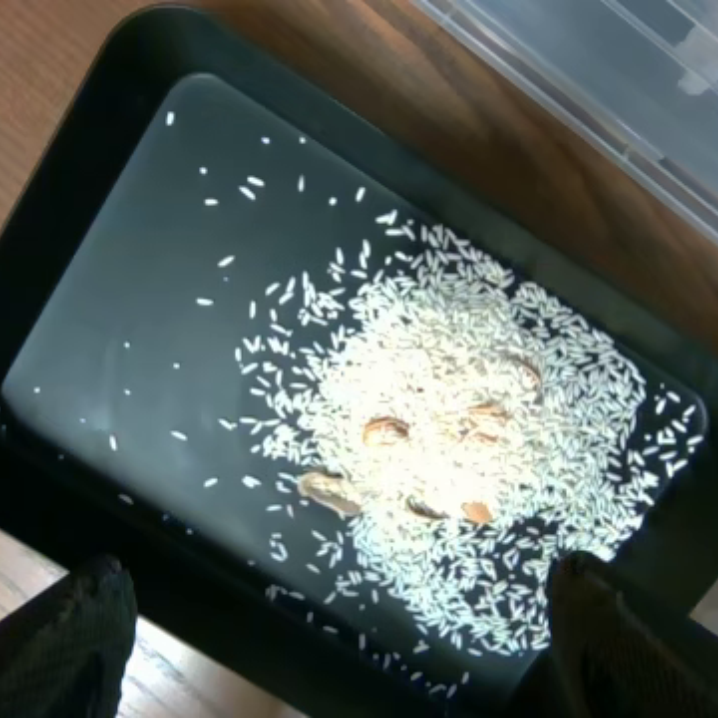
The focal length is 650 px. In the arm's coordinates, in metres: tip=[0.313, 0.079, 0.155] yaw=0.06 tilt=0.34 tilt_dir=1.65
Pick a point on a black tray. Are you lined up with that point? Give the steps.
Black tray: pixel (34, 369)
Where the gripper would land: (334, 398)
Offset right in the picture ≈ -0.121 m
Offset up in the picture ≈ 0.009 m
Picture right, in the arm's axes = (cos(yaw), sin(yaw)) = (cos(0.06), sin(0.06)) = (0.998, 0.060)
Picture up, in the arm's axes = (-sin(yaw), cos(yaw)) = (-0.060, 0.998)
Move = offset right × picture right + offset up × picture up = -0.121 × (0.998, 0.060) + 0.009 × (-0.060, 0.998) = (-0.121, 0.002) m
Goal = tip + move = (0.313, 0.079) + (-0.121, 0.002) = (0.192, 0.081) m
Length of the move = √((-0.121)² + 0.002²) = 0.121 m
Lined up (within 0.02 m)? 0.121 ≥ 0.02, so no
